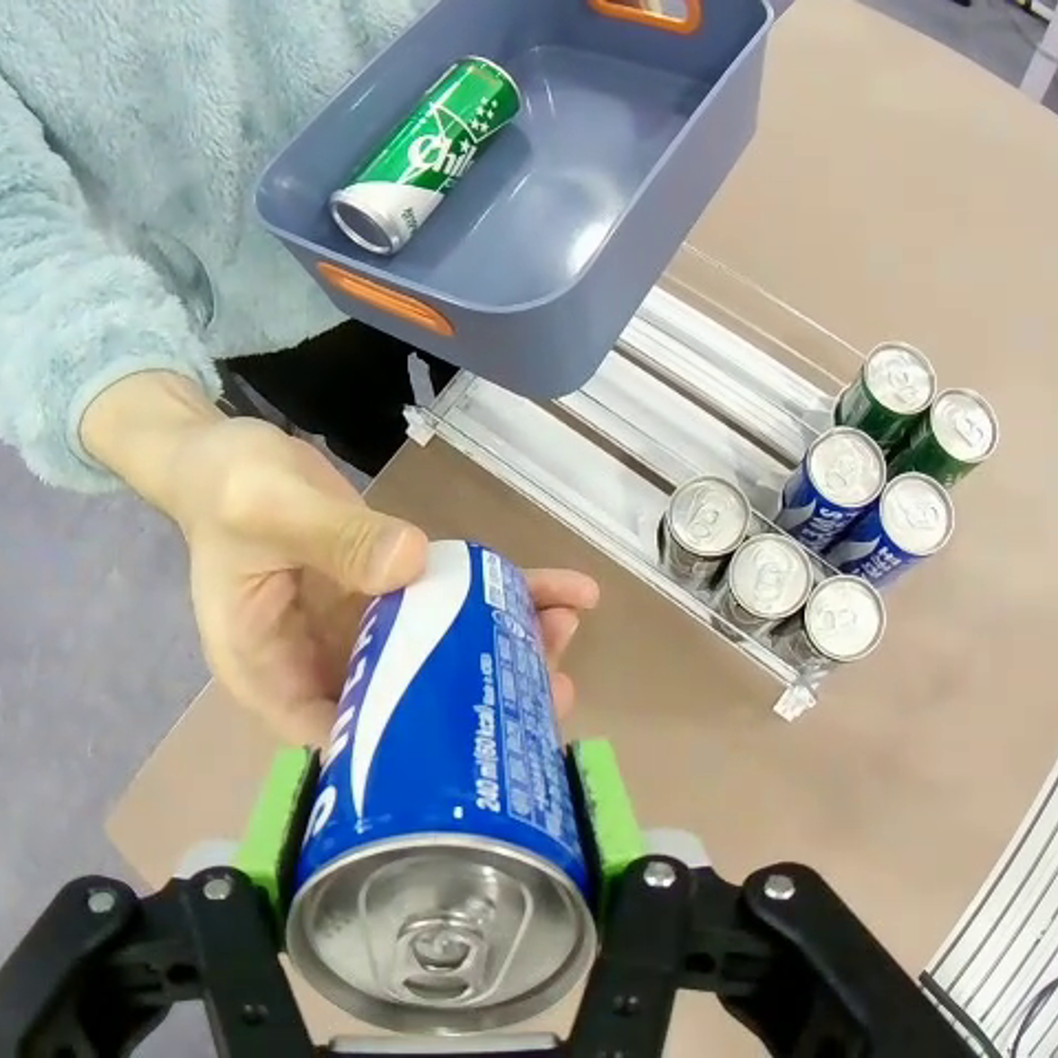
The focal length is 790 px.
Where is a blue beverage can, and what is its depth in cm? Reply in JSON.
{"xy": [439, 915], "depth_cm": 10.8}
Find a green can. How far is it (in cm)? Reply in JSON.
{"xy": [402, 186], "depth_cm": 41.4}
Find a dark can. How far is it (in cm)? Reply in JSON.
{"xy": [955, 439], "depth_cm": 42.9}
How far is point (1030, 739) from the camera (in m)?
0.492
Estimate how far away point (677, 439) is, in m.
0.607
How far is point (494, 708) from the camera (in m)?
0.138
